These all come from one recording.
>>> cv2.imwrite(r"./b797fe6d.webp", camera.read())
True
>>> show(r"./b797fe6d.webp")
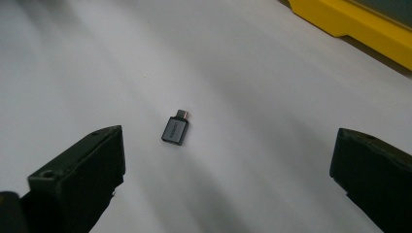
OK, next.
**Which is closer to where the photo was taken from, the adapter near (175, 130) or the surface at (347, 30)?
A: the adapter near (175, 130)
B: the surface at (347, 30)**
A

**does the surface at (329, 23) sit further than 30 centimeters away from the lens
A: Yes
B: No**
B

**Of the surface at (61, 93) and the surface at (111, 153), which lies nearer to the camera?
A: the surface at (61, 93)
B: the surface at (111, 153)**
B

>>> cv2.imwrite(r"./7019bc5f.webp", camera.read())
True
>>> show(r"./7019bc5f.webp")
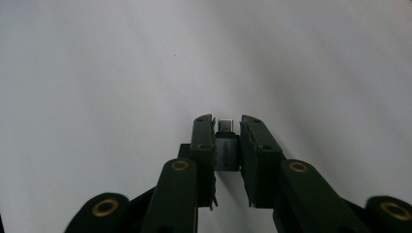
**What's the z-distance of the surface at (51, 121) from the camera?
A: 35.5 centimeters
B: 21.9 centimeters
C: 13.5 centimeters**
C

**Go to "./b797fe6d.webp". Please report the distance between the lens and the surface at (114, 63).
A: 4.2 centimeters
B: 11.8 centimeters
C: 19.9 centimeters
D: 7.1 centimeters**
C

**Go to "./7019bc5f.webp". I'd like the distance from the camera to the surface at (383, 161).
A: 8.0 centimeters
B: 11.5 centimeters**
B

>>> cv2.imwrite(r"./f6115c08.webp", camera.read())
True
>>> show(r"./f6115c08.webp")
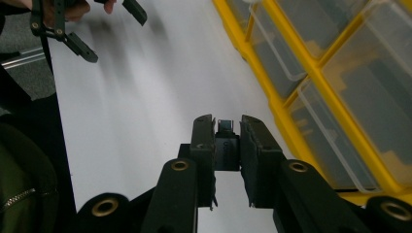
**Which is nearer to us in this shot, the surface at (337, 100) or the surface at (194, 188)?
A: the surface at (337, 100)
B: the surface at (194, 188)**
B

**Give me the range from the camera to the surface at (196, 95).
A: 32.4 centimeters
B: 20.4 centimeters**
A

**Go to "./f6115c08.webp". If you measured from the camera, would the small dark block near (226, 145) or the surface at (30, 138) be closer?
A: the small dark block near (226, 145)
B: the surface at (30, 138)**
A

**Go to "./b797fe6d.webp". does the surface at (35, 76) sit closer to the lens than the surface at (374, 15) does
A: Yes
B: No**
B

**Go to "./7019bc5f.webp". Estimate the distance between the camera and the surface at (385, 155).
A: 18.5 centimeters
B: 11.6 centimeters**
B

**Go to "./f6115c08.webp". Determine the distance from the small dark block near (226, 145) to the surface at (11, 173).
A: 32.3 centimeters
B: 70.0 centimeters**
A

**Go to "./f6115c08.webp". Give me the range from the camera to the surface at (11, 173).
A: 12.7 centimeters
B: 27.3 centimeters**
B

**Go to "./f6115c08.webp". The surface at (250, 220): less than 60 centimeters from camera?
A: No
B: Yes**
B

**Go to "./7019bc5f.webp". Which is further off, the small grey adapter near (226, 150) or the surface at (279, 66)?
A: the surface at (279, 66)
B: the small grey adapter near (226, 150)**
A

